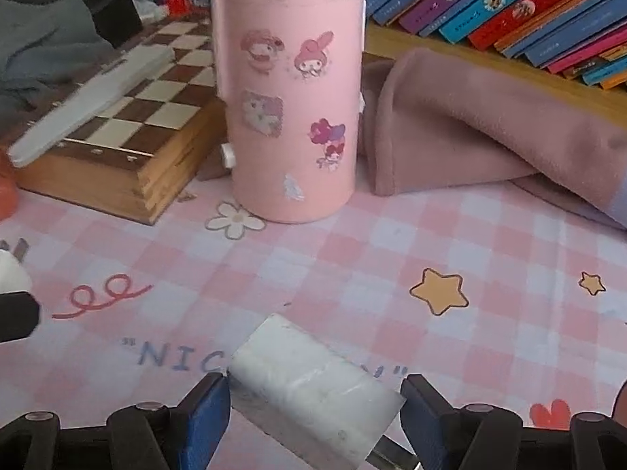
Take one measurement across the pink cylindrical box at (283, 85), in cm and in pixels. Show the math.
Actual size ≈ 8.1 cm
Opposite edges: (217, 85), (360, 85)
Size in pixels = 360 − 217 = 143 px
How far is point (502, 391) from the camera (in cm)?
24.9
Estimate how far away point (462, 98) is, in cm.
34.3
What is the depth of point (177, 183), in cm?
33.9
